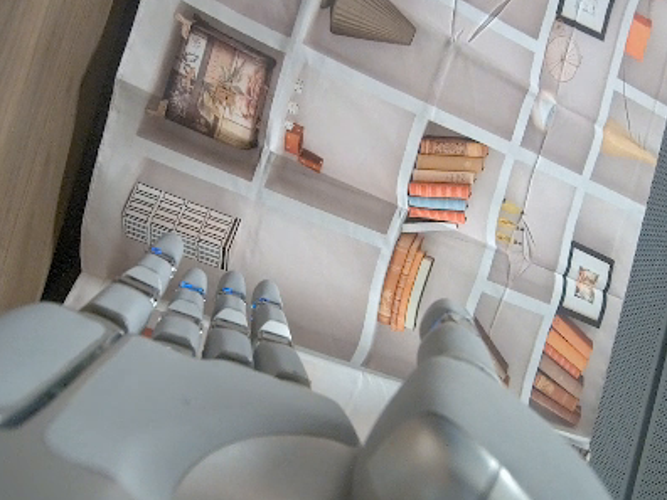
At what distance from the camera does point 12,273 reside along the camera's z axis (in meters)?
0.357

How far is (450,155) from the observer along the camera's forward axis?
584 mm

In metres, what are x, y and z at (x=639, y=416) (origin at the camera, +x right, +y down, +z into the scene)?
(0.909, 0.468, 1.210)

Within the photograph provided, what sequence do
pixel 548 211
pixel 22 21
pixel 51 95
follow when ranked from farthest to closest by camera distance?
pixel 548 211, pixel 51 95, pixel 22 21

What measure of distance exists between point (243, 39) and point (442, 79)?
11.24 inches

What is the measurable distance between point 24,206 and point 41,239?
0.213 feet

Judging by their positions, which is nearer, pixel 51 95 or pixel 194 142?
pixel 51 95

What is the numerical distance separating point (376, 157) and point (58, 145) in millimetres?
395

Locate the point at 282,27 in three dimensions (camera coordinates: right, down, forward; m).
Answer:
(-0.070, -0.267, 0.496)

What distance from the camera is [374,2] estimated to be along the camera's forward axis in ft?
1.733

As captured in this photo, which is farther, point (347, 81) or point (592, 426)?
point (592, 426)

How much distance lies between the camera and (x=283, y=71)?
1.646 feet

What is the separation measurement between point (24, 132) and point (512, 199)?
632mm

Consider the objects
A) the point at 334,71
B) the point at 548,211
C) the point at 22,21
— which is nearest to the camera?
the point at 22,21

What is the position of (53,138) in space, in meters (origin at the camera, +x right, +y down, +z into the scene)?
(-0.300, -0.109, 0.373)

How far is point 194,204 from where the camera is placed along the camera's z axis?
0.450 m

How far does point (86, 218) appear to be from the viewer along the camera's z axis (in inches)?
16.43

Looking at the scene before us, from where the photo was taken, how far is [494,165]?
60.5 cm

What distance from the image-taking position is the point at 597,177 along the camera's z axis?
663mm

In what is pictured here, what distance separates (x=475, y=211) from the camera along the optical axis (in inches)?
23.48

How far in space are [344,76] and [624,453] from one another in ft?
4.471

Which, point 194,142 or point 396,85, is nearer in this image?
point 194,142

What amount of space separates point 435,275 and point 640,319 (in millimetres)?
1096
